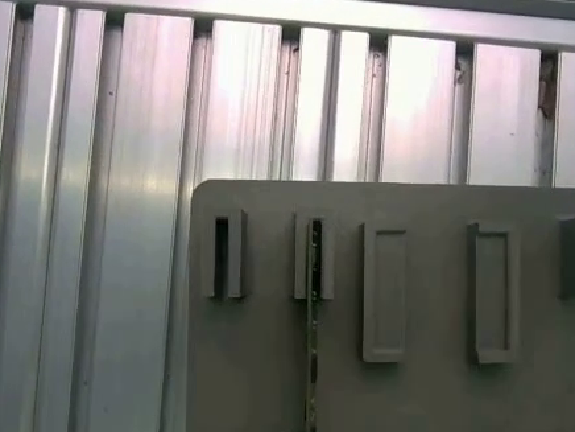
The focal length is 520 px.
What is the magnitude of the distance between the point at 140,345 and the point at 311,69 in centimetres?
14.5

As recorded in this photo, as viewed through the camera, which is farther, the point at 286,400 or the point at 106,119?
the point at 106,119

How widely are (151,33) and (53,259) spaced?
0.360 ft

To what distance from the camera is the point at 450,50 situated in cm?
24.2

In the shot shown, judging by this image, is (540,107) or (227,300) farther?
(540,107)

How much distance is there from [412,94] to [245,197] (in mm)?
89

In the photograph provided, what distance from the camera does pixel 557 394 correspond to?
217mm

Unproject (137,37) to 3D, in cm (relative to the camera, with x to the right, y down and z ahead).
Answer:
(-6.7, -8.0, 24.2)

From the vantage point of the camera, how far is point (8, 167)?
0.780ft

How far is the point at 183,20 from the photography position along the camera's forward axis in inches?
9.56

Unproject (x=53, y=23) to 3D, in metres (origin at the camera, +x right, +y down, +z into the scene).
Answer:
(-0.105, -0.086, 0.242)

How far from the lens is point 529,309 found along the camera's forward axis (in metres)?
0.221

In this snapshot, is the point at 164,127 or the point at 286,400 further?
the point at 164,127

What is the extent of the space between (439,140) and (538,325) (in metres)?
0.092

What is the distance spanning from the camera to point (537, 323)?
8.68 inches

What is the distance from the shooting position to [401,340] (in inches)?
8.31

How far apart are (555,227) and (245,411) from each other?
0.512ft

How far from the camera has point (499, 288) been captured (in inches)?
8.43

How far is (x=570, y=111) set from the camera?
23.9 cm

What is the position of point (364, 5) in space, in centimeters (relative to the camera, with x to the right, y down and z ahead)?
(3.5, -9.5, 24.4)

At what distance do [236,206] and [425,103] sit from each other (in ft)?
0.319
